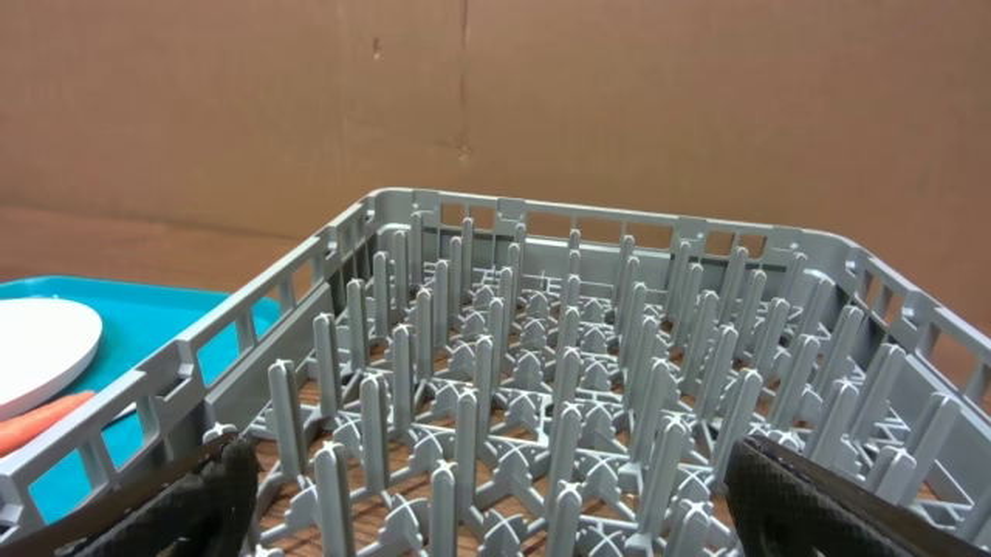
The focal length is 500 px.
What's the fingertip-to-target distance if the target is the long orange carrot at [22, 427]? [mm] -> 371
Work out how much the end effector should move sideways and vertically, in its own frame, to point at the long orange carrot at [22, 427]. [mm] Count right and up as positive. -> [-296, -145]
